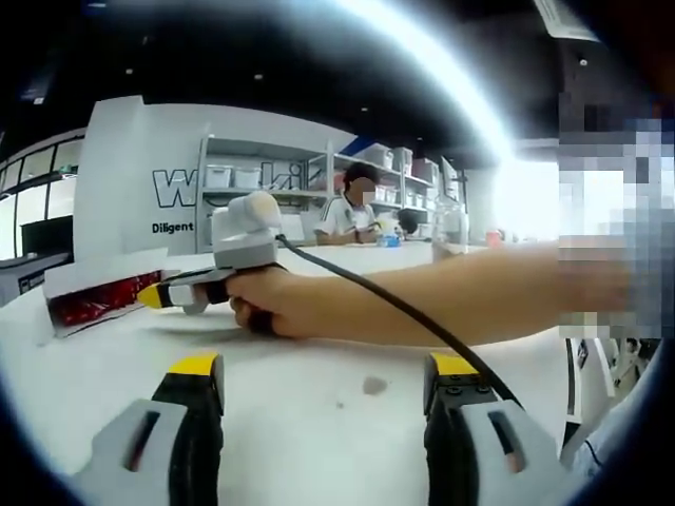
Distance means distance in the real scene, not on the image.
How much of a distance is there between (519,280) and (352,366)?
0.571 feet

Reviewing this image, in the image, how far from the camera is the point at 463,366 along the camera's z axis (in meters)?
0.084

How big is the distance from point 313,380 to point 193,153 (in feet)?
10.013

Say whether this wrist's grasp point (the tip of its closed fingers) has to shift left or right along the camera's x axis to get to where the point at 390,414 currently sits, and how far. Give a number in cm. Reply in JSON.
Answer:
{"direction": "right", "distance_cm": 4.4}

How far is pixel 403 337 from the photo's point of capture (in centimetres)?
18.7

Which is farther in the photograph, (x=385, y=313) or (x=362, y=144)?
(x=362, y=144)

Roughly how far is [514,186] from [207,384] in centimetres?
565.3

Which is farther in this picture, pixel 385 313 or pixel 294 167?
pixel 294 167

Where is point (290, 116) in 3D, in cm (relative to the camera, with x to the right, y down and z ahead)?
(-66.5, -216.1, 291.5)

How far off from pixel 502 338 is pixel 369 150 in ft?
14.228

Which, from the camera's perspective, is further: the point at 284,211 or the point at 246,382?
the point at 284,211

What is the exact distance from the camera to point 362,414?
0.132 meters

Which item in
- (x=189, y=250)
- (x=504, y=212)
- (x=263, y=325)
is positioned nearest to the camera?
(x=263, y=325)

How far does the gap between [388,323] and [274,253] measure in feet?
0.424

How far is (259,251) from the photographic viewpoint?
21.5 cm

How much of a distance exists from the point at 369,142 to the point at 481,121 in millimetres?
2335

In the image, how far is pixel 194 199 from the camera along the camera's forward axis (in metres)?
2.379

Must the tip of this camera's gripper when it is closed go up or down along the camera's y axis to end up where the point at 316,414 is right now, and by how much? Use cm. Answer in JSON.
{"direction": "down", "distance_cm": 6.4}

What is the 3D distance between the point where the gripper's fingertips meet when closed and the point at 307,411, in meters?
0.067

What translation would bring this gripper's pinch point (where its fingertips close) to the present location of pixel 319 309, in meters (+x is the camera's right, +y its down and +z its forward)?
(-0.011, -0.001, 0.081)

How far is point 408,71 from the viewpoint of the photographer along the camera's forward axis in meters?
1.958

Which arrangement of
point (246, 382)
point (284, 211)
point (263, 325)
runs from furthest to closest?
point (284, 211) → point (263, 325) → point (246, 382)

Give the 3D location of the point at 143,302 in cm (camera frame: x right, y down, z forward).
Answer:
(-22.6, 5.4, 19.0)

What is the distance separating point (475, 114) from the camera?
8.904 feet

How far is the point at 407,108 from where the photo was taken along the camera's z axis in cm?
292.8

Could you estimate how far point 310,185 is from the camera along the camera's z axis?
3271 millimetres

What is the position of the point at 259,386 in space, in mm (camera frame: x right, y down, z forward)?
(-63, 111, 159)
